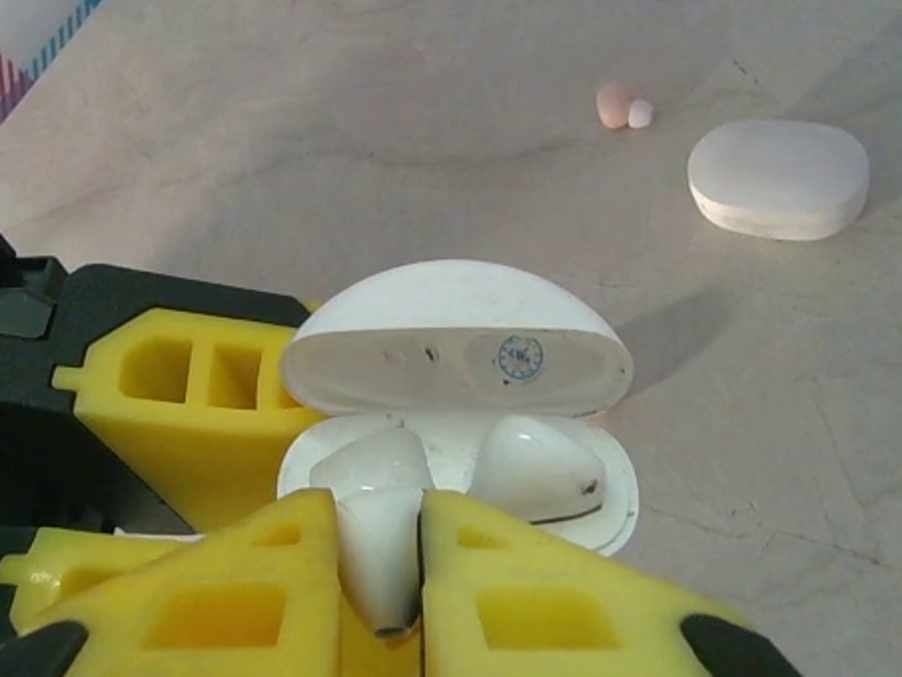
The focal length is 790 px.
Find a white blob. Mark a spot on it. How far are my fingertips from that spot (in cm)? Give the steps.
Where the fingertips would meet: pixel (382, 538), depth ≈ 9.3 cm
White blob: pixel (535, 474), depth ≈ 9.7 cm
Forward = object depth − fingertip depth = 9.7 − 9.3 = 0.4 cm
Right of the fingertips ≈ 1.9 cm
Down from the fingertips ≈ -0.6 cm
Straight-line distance = √(forward² + right² + down²) = √(0.4² + 1.9² + (-0.6)²) = 2.0 cm
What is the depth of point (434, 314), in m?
0.102
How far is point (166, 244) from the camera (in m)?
0.455
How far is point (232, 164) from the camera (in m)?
0.464
